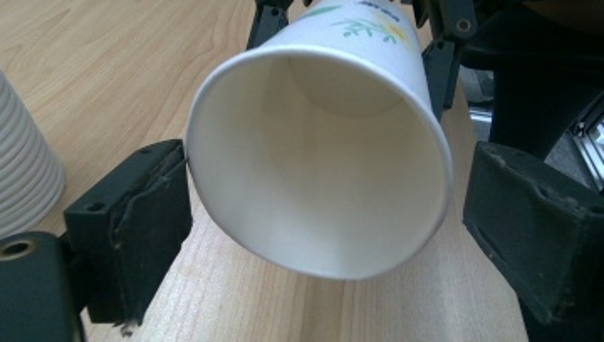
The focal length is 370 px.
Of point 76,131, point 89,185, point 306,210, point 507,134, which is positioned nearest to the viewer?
point 306,210

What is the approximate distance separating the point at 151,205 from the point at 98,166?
0.175m

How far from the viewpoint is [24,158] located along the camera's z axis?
7.11 inches

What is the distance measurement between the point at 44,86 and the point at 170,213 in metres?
0.261

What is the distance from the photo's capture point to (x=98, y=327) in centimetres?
16.5

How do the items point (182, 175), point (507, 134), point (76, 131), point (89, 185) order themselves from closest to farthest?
point (182, 175), point (89, 185), point (76, 131), point (507, 134)

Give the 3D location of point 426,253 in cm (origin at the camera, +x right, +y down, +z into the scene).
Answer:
(6.9, 4.6, 20.2)

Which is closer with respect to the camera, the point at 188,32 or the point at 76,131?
the point at 76,131

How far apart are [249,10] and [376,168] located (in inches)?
12.38

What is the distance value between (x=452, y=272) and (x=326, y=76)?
130 millimetres

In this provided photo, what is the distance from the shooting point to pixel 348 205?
0.124 metres

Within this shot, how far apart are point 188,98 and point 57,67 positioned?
0.377 feet

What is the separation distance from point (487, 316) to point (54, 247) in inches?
7.41

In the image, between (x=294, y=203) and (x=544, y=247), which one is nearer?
(x=544, y=247)

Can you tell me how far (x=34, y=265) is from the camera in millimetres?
61

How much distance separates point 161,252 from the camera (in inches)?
3.34

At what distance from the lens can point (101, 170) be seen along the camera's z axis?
225 mm

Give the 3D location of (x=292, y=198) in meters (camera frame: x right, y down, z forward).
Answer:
(-0.003, 0.009, 0.115)

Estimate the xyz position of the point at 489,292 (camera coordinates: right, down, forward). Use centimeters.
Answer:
(9.8, 6.4, 18.9)

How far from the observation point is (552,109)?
36.3cm

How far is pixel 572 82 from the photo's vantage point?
0.325m

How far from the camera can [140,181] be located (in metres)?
0.078

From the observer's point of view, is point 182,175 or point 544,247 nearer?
point 544,247
